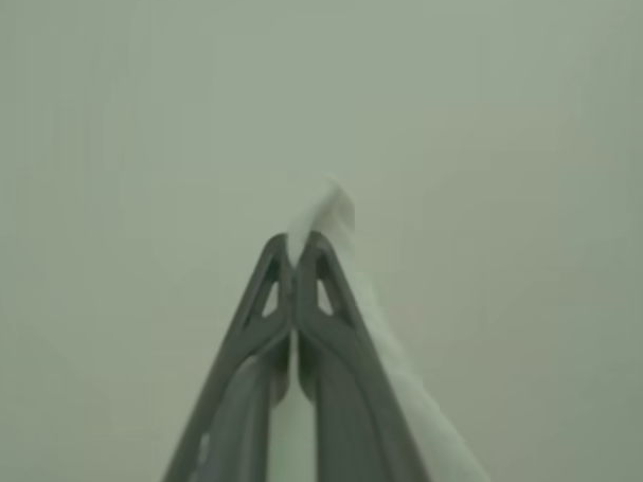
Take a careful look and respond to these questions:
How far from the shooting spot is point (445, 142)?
48.9cm

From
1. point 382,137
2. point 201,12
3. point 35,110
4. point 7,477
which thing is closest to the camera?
point 7,477

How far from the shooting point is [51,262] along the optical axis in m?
0.31

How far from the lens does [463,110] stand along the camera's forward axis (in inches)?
19.83

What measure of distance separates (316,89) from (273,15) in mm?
68

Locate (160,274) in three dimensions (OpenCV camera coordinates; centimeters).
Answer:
(-11.0, 2.3, 34.4)

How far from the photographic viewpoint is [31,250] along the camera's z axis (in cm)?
30.7

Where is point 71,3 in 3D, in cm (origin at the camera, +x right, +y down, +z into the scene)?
(-17.1, -16.3, 33.5)

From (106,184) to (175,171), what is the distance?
0.158 feet

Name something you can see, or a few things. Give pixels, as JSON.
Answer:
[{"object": "white sleeve", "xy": [431, 445]}]

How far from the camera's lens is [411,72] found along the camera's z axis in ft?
1.56

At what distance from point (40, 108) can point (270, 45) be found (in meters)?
0.18

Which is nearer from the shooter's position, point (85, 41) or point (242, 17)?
point (85, 41)

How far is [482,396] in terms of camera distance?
47.2cm

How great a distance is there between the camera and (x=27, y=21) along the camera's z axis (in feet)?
1.05

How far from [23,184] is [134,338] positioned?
0.393 feet

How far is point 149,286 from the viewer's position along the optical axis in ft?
1.11
